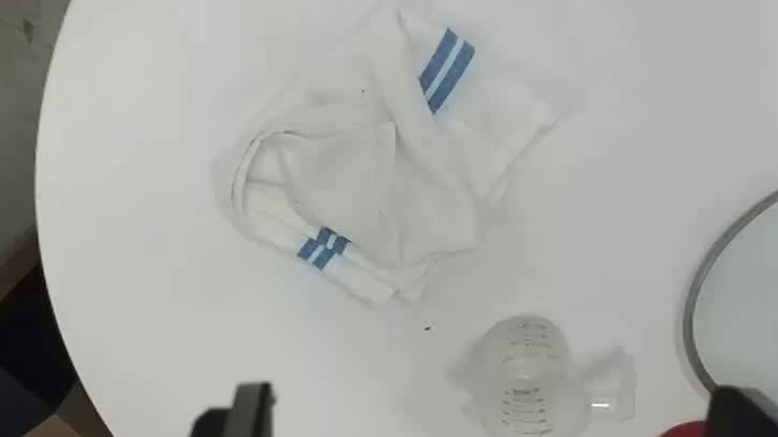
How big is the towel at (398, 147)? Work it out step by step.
Actual size ≈ 21.2 cm
Edge pixels: (296, 256), (487, 54)
Apparent size = √((487 - 296)² + (256 - 54)²) = 278 px
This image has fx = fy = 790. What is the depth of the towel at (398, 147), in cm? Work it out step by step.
Distance = focal length · actual size / apparent size = 790 · 21.2 / 278 = 60.2 cm
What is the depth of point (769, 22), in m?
0.503
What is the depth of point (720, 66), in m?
0.521
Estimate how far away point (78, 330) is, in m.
0.728
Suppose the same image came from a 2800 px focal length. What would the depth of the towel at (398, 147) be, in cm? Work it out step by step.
Distance = focal length · actual size / apparent size = 2800 · 21.2 / 278 = 213.5 cm
